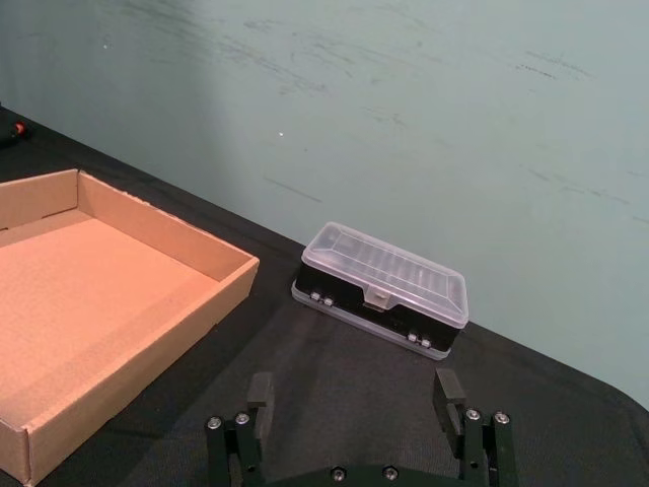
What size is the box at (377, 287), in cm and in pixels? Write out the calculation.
Actual size: about 15.2 cm
Edge pixels: (302, 256), (465, 324)
Size in the image = sqrt((465 - 302)^2 + (324 - 256)^2) = 177 px
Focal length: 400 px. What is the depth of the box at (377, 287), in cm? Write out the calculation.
Distance from the camera = focal length * actual size / size in the image = 400 * 15.2 / 177 = 34.4 cm
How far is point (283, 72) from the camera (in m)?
0.68
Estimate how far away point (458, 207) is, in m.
0.65
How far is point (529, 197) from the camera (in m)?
0.61
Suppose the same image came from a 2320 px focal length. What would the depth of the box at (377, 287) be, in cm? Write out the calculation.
Distance from the camera = focal length * actual size / size in the image = 2320 * 15.2 / 177 = 199.2 cm
